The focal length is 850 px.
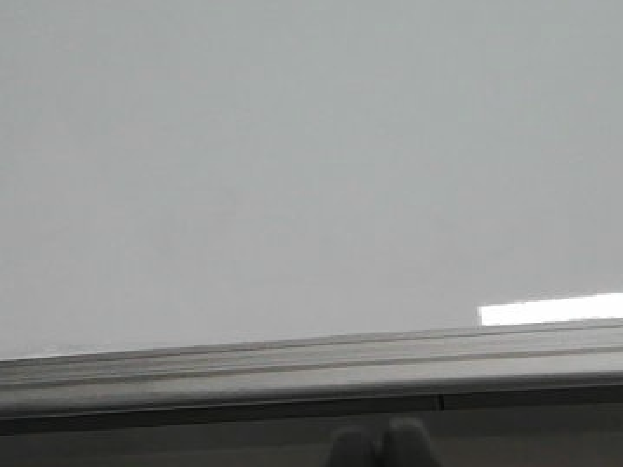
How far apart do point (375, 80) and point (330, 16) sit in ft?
0.097

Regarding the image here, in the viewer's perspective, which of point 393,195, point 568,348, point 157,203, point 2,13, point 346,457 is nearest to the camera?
point 346,457

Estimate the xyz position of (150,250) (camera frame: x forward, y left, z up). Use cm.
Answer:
(32.0, 5.9, -0.7)

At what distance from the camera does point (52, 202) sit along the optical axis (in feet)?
1.094

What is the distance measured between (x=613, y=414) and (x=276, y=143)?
0.494 ft

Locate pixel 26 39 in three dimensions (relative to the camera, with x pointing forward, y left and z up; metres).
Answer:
(0.345, 0.110, 0.075)

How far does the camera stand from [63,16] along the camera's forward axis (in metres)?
0.341

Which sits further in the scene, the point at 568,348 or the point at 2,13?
the point at 2,13

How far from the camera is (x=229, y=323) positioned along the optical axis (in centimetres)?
30.8

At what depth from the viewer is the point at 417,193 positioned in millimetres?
293

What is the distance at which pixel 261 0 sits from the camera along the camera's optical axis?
317mm

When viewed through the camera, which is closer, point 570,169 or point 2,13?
point 570,169

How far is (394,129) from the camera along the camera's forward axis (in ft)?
0.977

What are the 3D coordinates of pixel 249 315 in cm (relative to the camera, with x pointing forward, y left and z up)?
(30.6, 2.2, -2.9)

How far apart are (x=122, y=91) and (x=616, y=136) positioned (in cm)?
18.2

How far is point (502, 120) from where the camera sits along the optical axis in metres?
0.287

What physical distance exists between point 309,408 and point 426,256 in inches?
2.65

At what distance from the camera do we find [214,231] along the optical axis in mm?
313

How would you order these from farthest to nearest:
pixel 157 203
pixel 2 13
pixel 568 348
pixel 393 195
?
pixel 2 13
pixel 157 203
pixel 393 195
pixel 568 348

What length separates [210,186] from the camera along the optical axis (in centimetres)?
31.6

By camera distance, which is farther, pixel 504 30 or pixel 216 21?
pixel 216 21

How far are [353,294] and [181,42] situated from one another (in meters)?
0.115
